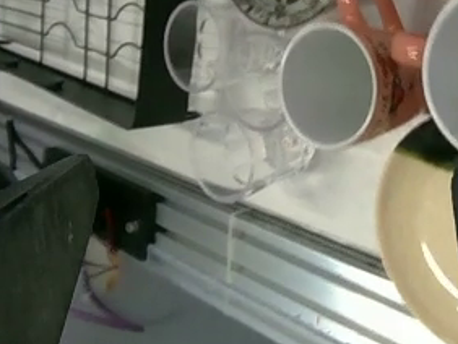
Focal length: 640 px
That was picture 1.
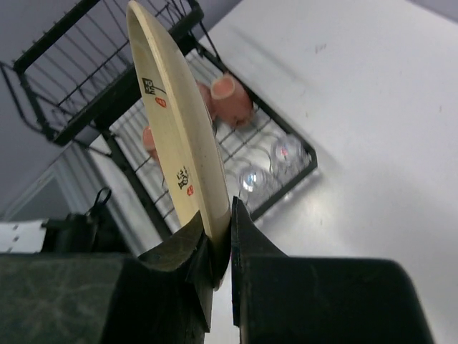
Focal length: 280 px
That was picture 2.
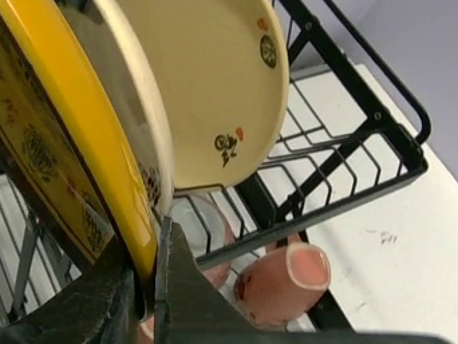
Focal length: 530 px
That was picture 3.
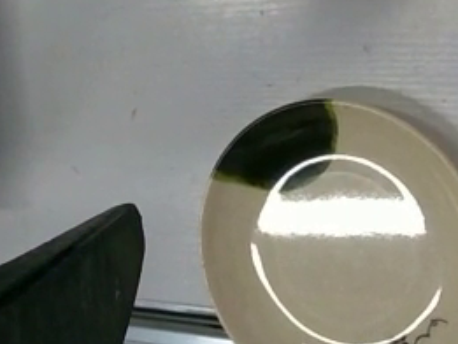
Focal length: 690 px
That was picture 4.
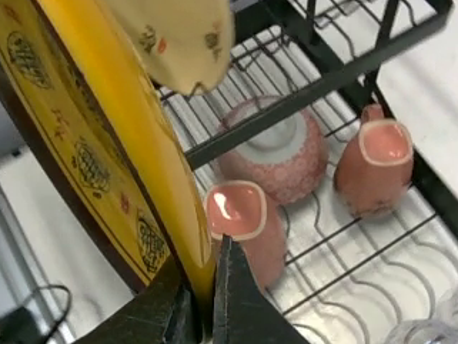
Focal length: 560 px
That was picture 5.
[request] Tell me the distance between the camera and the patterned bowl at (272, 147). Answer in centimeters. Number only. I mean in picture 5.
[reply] 50.9
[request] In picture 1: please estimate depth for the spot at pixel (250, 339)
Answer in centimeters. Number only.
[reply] 55.8
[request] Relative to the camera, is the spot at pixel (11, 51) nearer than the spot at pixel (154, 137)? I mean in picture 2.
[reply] nope
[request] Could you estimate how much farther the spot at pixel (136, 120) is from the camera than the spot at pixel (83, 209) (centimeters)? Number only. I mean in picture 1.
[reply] 35.8
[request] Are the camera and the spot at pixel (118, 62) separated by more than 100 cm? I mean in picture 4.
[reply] nope
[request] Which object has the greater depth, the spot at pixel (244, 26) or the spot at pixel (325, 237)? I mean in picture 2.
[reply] spot at pixel (244, 26)
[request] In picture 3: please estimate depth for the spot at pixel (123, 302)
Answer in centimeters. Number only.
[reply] 8.9
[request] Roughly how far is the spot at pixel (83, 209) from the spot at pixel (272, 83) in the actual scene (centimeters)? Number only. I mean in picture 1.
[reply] 35.4
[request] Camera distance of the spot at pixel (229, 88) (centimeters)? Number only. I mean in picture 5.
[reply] 62.0
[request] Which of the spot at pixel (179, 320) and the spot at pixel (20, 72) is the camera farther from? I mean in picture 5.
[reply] spot at pixel (20, 72)
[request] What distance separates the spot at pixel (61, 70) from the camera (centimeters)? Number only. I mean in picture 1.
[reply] 70.2
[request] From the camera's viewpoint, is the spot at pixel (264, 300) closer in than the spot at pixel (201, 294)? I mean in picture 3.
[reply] nope
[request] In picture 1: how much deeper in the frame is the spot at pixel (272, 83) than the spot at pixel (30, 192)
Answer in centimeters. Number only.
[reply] 36.6
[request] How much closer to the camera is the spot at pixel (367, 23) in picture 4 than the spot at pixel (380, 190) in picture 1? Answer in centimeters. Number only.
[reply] 9.3
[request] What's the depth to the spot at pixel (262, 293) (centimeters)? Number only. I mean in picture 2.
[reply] 3.1
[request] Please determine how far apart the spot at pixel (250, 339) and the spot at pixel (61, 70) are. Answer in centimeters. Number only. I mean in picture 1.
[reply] 35.2
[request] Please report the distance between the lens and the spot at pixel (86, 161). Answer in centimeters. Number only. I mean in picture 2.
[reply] 66.9
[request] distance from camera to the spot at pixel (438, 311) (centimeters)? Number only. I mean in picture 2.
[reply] 37.9
